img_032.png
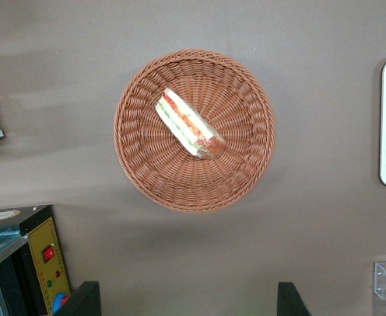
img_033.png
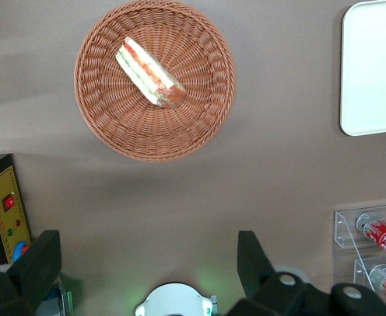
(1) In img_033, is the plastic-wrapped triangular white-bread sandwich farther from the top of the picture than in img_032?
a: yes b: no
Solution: b
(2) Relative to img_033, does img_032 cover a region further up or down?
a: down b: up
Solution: b
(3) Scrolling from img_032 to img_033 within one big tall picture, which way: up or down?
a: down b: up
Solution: a
